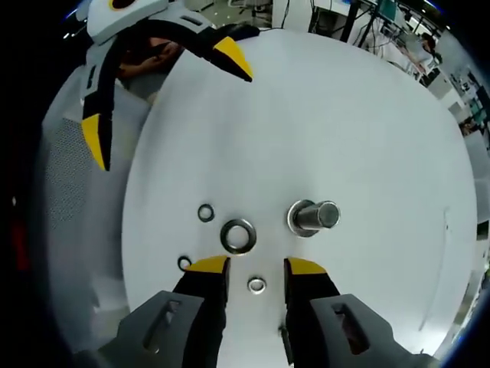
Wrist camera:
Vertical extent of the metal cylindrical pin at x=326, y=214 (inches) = 2.6
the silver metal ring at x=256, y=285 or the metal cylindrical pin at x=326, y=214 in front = metal cylindrical pin
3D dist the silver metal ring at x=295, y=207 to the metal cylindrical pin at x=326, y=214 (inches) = 2.2
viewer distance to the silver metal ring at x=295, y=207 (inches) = 5.9
